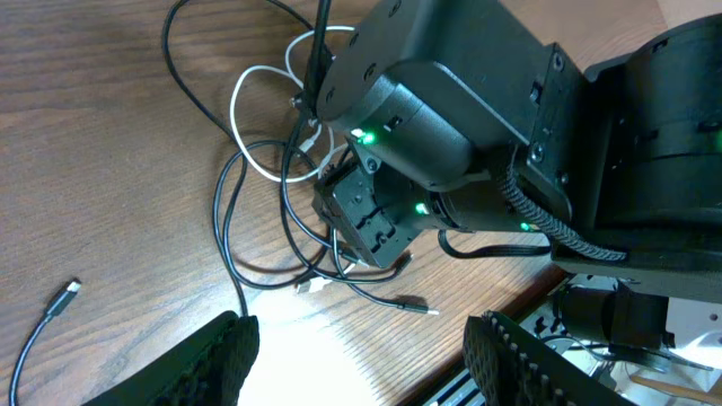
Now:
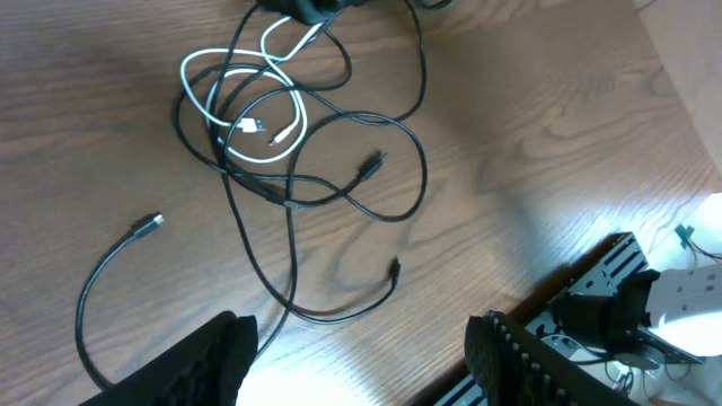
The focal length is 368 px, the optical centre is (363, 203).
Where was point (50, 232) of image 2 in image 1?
[26, 219]
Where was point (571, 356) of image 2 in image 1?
[566, 350]
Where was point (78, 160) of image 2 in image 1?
[55, 140]
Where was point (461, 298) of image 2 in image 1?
[461, 289]
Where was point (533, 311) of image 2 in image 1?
[531, 303]
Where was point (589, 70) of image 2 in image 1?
[598, 54]
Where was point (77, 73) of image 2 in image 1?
[51, 42]
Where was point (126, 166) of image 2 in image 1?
[110, 147]
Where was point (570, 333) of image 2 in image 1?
[570, 326]
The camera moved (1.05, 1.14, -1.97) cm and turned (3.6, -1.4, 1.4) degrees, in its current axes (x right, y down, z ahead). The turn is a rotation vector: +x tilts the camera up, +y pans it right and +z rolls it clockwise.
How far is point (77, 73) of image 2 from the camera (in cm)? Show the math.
Same point in image 1: (51, 42)
Lens distortion: small
With the camera's turn undone = (51, 42) rotated by (-3.6, 1.4, -1.4) degrees = (70, 79)
Parallax in x = 70 - 77 = -7 px, too small to triangulate
Depth ≈ 33.6 cm
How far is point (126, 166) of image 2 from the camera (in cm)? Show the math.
Same point in image 1: (110, 147)
Lens distortion: small
With the camera's turn undone = (110, 147) rotated by (-3.6, 1.4, -1.4) degrees = (124, 177)
Parallax in y = 177 - 166 = 11 px
Pixels from centre = 177 - 203 = -26 px
Depth = (focal length · move down - pixels from centre · move ahead) / parallax = (368 · 1.14 - (-26) · (-1.97)) / 11 = (419.52 - 51.22) / 11 = 368.3 / 11 = 33.5 cm
